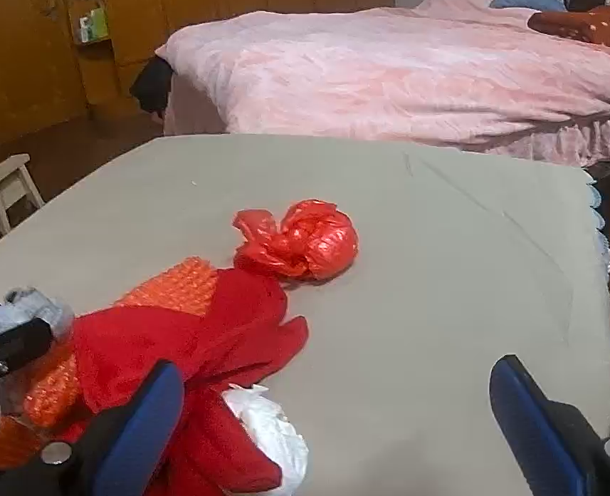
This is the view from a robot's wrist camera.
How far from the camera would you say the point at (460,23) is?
Approximately 148.9 centimetres.
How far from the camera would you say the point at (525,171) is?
Approximately 39.5 centimetres.
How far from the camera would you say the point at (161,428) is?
Approximately 9.5 centimetres.
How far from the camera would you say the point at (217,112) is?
Approximately 86.0 centimetres.
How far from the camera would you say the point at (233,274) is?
Approximately 27.1 centimetres.
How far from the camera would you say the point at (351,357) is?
Approximately 23.3 centimetres.
